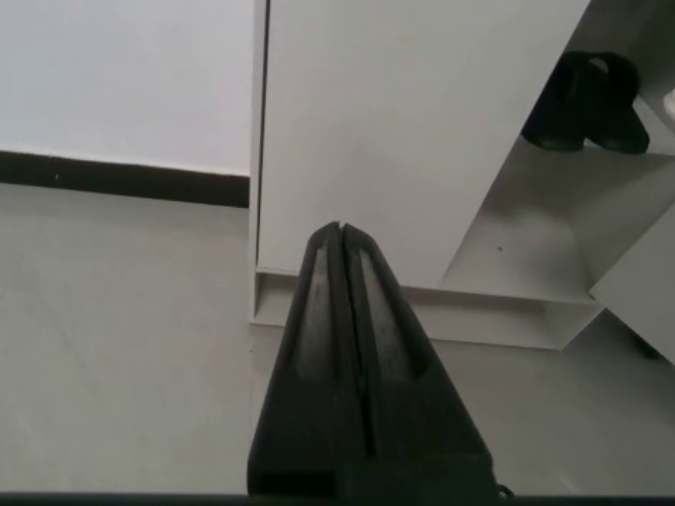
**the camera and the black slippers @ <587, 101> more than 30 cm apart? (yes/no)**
yes

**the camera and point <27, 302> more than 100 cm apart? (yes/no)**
no

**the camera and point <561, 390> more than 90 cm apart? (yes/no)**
no

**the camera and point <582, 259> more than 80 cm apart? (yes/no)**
no

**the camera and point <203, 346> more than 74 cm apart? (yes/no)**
no

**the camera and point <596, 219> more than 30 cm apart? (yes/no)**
yes

